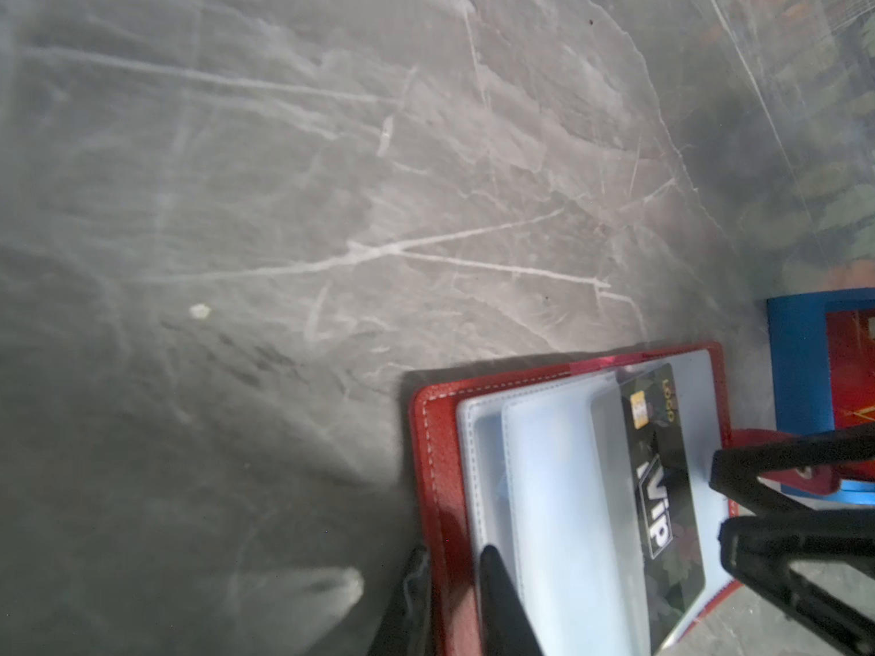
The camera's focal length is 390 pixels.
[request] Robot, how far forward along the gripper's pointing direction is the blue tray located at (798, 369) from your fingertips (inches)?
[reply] 4.7 inches
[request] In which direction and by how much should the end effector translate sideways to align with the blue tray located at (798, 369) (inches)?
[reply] 7.1 inches to the right
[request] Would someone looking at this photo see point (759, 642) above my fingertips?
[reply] no
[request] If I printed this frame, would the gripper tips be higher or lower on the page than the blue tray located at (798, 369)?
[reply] lower
